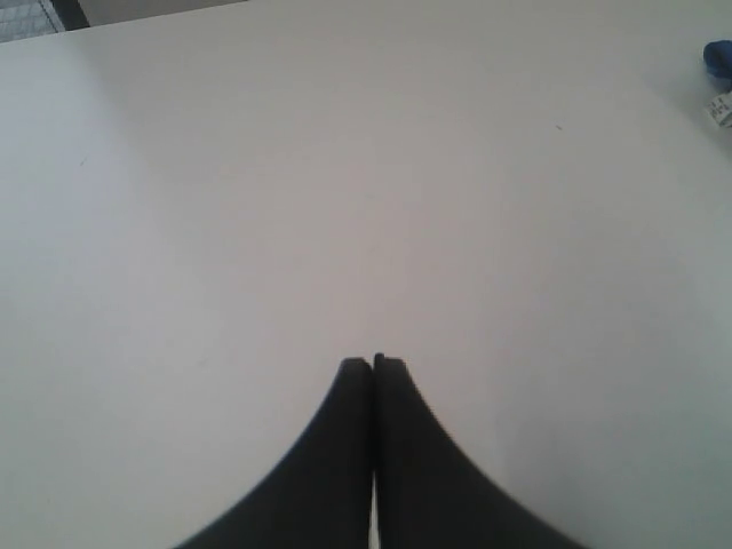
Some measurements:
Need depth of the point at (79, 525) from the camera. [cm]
23.7cm
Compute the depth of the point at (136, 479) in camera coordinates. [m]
0.249m
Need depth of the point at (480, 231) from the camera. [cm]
33.1cm
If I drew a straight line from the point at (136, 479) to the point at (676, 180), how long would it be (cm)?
33.1cm
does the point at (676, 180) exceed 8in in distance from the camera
yep
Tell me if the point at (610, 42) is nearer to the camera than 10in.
nope
